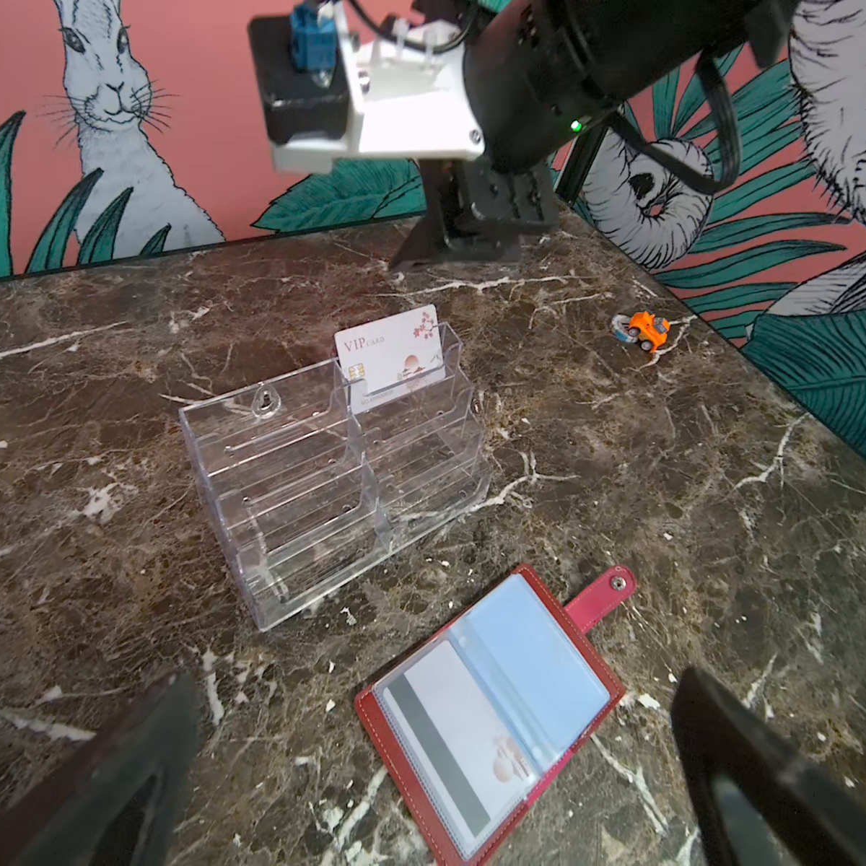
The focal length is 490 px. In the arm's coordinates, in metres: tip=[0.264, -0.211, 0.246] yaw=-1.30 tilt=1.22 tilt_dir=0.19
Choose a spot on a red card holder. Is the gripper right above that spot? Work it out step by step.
Red card holder: pixel (609, 590)
Spot straight below the gripper: (336, 821)
Gap right in the image: about 0.182 m
Gap up in the image: about 0.129 m
Image right, in the arm's axes = (cos(yaw), sin(yaw)) = (cos(-1.30), sin(-1.30)) = (0.267, -0.964)
Image up, in the arm's axes = (-sin(yaw), cos(yaw)) = (0.964, 0.267)
Move = gap right * image right + gap up * image up = 0.182 * (0.267, -0.964) + 0.129 * (0.964, 0.267) = (0.173, -0.141) m
New position = tip + move = (0.264, -0.211) + (0.173, -0.141) = (0.437, -0.352) m
Distance to move = sqrt(0.173^2 + (-0.141)^2) = 0.223 m
Lined up (within 0.02 m)? 0.223 >= 0.02, so no
